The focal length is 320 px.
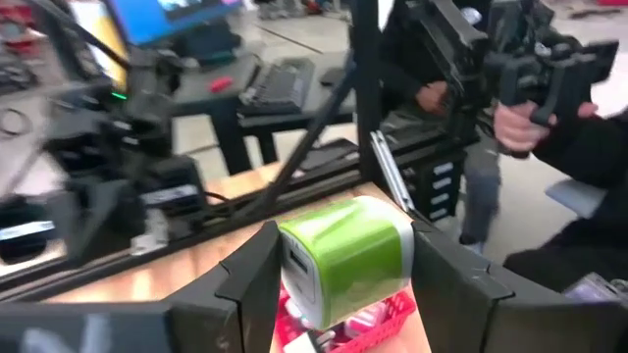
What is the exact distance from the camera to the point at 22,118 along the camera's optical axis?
3.522 meters

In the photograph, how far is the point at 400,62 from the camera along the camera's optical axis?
3.884 feet

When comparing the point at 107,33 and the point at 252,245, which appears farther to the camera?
the point at 107,33

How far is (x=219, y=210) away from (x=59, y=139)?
32.7 centimetres

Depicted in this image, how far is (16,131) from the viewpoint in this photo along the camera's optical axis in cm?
324.8

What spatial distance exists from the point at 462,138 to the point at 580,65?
0.864 feet

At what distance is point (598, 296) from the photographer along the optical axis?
49.9 cm

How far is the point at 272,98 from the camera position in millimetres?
795

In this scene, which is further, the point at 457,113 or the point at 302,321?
the point at 457,113

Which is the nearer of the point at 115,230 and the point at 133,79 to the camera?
the point at 115,230

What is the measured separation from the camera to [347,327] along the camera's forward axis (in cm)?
34.3

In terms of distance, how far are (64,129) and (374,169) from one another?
1.560ft

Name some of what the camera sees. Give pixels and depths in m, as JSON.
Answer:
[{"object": "small green-and-white block", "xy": [344, 257], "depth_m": 0.086}]

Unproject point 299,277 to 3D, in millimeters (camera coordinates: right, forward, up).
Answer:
(-5, 93, -29)

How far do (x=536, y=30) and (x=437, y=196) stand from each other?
0.358m

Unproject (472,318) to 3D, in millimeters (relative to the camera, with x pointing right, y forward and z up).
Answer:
(33, 67, -29)

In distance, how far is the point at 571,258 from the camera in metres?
0.581

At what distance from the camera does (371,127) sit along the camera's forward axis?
57.0cm
